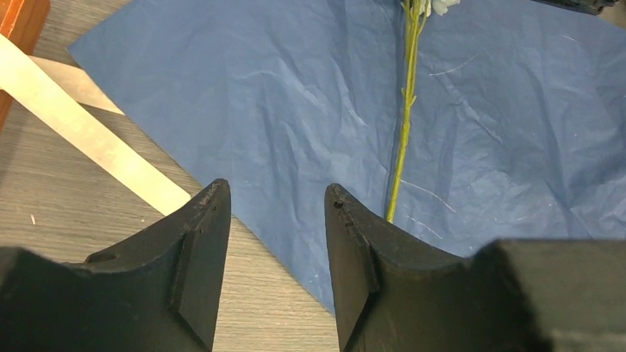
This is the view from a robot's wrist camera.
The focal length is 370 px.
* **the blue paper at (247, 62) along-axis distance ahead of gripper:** 191 mm
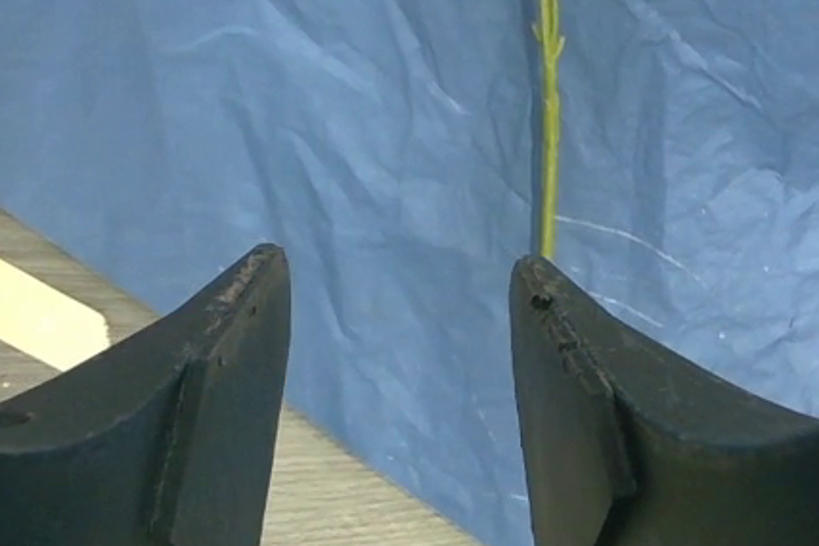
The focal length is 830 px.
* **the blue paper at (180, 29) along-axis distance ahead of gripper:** 182 mm
